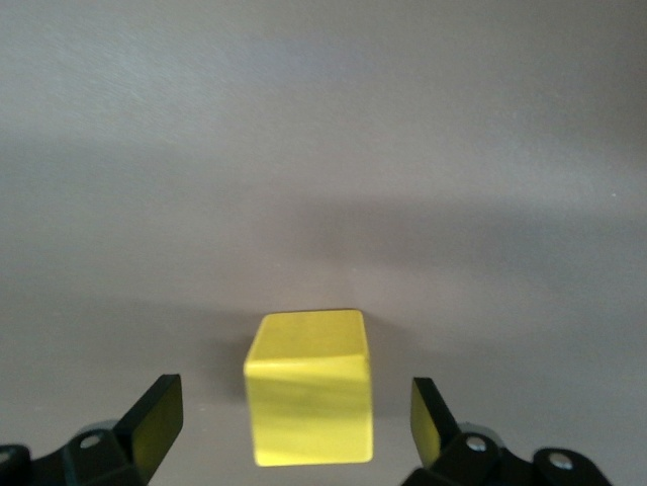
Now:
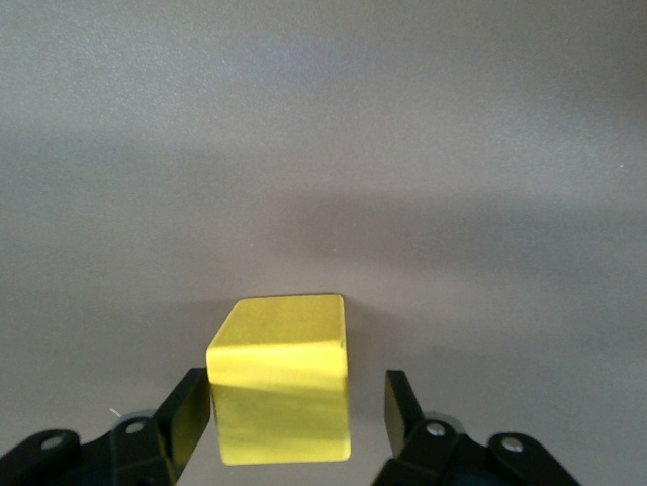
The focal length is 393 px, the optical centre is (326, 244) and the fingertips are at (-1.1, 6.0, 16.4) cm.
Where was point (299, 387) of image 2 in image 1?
[327, 396]
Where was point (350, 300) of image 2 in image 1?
[369, 314]
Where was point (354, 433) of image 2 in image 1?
[376, 436]
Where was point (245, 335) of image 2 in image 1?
[278, 349]
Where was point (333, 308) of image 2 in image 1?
[354, 323]
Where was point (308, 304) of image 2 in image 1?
[331, 319]
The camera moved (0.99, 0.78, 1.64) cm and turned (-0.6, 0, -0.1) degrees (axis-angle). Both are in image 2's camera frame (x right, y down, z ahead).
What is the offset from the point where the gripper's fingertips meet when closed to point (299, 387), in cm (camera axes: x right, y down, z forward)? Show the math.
Same point in image 1: (327, 396)
Lens distortion: small
Corrected for the turn = (327, 396) rotated by (0.6, 0, 0.1) degrees = (327, 391)
Shift in x = 327 − 299 = 28 px
Pixels from centre = 327 − 326 = 1 px
Depth = (focal length × move right − pixels from centre × move ahead) / shift = (393 × 0.99 − 1 × 1.64) / 28 = (389.07 − 1.64) / 28 = 387.43 / 28 = 13.8 cm
Right of the camera = (x − centre x) × depth / focal length = (299 − 326) × 13.8 / 393 = -0.9 cm
Down from the camera = (y − centre y) × depth / focal length = (387 − 244) × 13.8 / 393 = 5.0 cm
Offset = (right, down, depth) − fingertips = (-0.9, 5.0, 13.8) − (-1.1, 6.0, 16.4) = (0.2, -1.0, -2.6) cm
Between the fingers? maybe
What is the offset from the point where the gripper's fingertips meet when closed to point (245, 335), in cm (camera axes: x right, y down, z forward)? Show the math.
Same point in image 1: (278, 349)
Lens distortion: small
Corrected for the turn = (278, 349) rotated by (0.6, 0, 0.1) degrees = (278, 345)
Shift in x = 278 − 245 = 33 px
Pixels from centre = 278 − 326 = -48 px
Depth = (focal length × move right − pixels from centre × move ahead) / shift = (393 × 0.99 − (-48) × 1.64) / 33 = (389.07 − (-78.72)) / 33 = 467.79 / 33 = 14.2 cm
Right of the camera = (x − centre x) × depth / focal length = (245 − 326) × 14.2 / 393 = -2.9 cm
Down from the camera = (y − centre y) × depth / focal length = (335 − 244) × 14.2 / 393 = 3.3 cm
Offset = (right, down, depth) − fingertips = (-2.9, 3.3, 14.2) − (-1.1, 6.0, 16.4) = (-1.8, -2.7, -2.2) cm
Between the fingers? no
